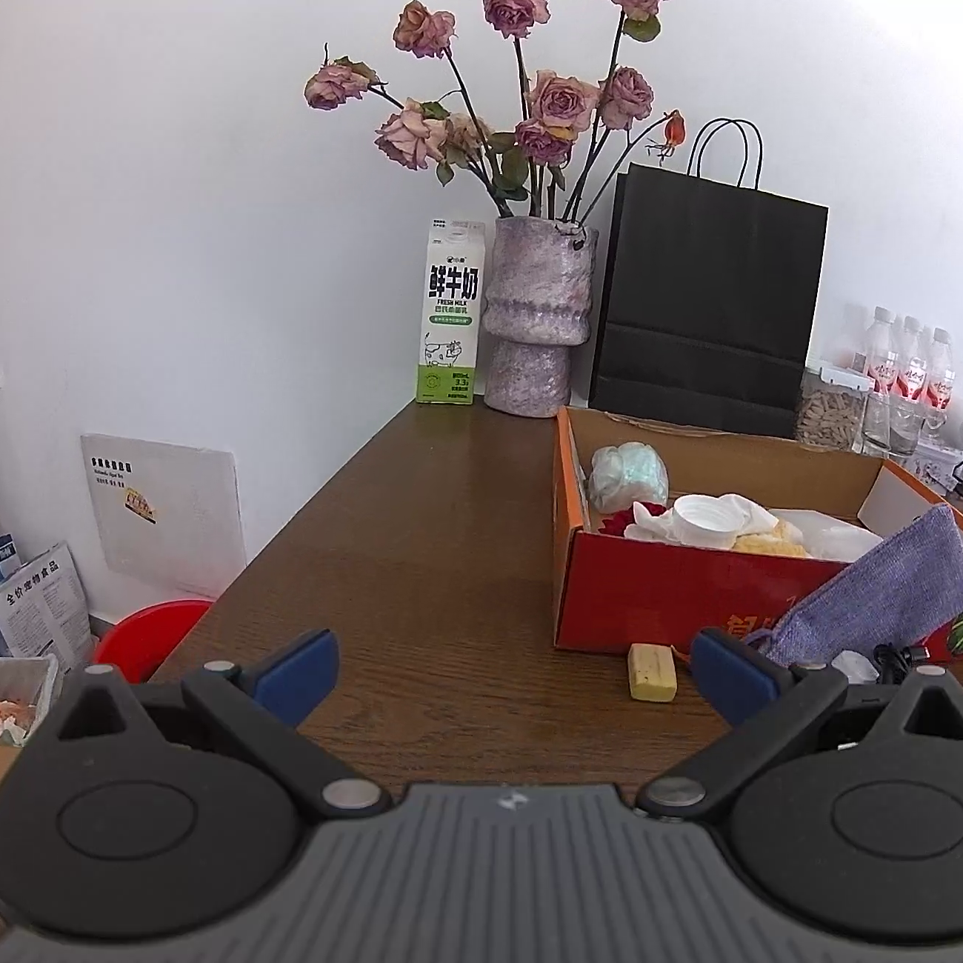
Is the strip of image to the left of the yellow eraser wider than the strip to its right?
Yes
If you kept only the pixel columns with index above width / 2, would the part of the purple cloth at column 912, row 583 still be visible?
Yes
